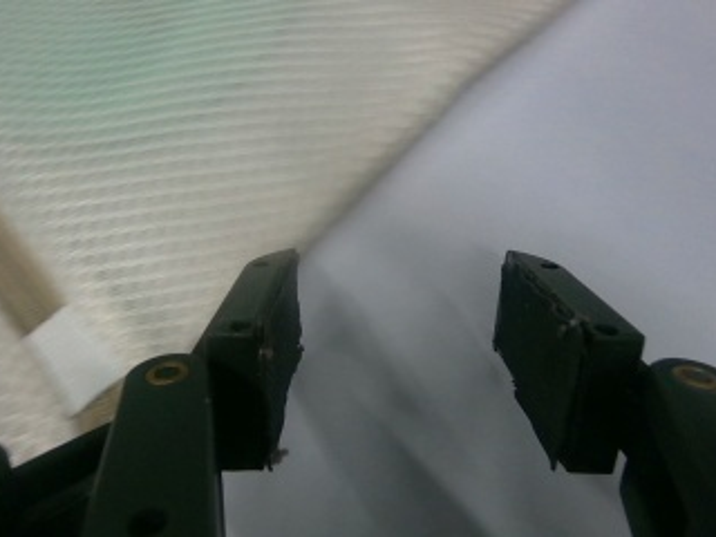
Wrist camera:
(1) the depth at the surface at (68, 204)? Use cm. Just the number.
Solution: 12.7
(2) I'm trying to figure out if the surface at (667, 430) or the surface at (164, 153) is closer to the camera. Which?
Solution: surface at (667, 430)
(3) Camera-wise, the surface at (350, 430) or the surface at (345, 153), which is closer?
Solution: surface at (350, 430)
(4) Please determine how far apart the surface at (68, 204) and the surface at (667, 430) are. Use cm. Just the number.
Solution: 13.9
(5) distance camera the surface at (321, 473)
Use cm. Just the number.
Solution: 10.6
